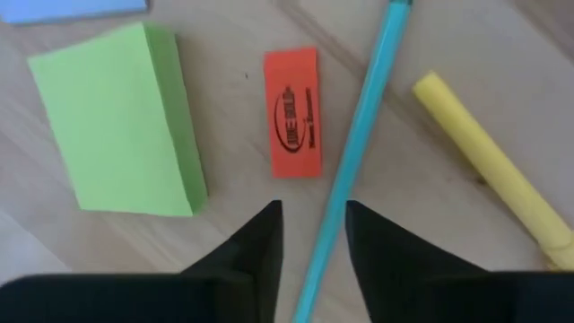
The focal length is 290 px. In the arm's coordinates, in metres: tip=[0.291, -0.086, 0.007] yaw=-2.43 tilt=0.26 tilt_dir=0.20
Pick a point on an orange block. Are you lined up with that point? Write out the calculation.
Orange block: pixel (293, 113)
Spot straight below the gripper: (321, 201)
Gap right in the image ≈ -0.011 m
Gap up in the image ≈ 0.037 m
Image right, in the arm's axes = (cos(yaw), sin(yaw)) = (cos(-2.43), sin(-2.43)) = (-0.757, -0.653)
Image up, in the arm's axes = (-sin(yaw), cos(yaw)) = (0.653, -0.757)
Move = gap right × image right + gap up × image up = -0.011 × (-0.757, -0.653) + 0.037 × (0.653, -0.757) = (0.032, -0.021) m
Goal = tip + move = (0.291, -0.086) + (0.032, -0.021) = (0.323, -0.107) m
Length of the move = √(0.032² + (-0.021)²) = 0.038 m
Lined up (within 0.02 m)? 0.038 ≥ 0.02, so no
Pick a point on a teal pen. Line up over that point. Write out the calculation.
Teal pen: pixel (353, 153)
Spot straight below the gripper: (321, 201)
Gap right in the image ≈ 0.012 m
Gap up in the image ≈ 0.021 m
Image right, in the arm's axes = (cos(yaw), sin(yaw)) = (cos(-2.43), sin(-2.43)) = (-0.757, -0.653)
Image up, in the arm's axes = (-sin(yaw), cos(yaw)) = (0.653, -0.757)
Move = gap right × image right + gap up × image up = 0.012 × (-0.757, -0.653) + 0.021 × (0.653, -0.757) = (0.005, -0.024) m
Goal = tip + move = (0.291, -0.086) + (0.005, -0.024) = (0.296, -0.110) m
Length of the move = √(0.005² + (-0.024)²) = 0.025 m
Lined up already (within 0.02 m)? 0.025 ≥ 0.02, so no
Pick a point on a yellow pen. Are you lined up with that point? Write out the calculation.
Yellow pen: pixel (493, 170)
Spot straight below the gripper: (321, 201)
Gap right in the image ≈ 0.060 m
Gap up in the image ≈ 0.018 m
Image right, in the arm's axes = (cos(yaw), sin(yaw)) = (cos(-2.43), sin(-2.43)) = (-0.757, -0.653)
Image up, in the arm's axes = (-sin(yaw), cos(yaw)) = (0.653, -0.757)
Move = gap right × image right + gap up × image up = 0.060 × (-0.757, -0.653) + 0.018 × (0.653, -0.757) = (-0.034, -0.053) m
Goal = tip + move = (0.291, -0.086) + (-0.034, -0.053) = (0.257, -0.139) m
Length of the move = √((-0.034)² + (-0.053)²) = 0.063 m
Lined up (within 0.02 m)? 0.063 ≥ 0.02, so no
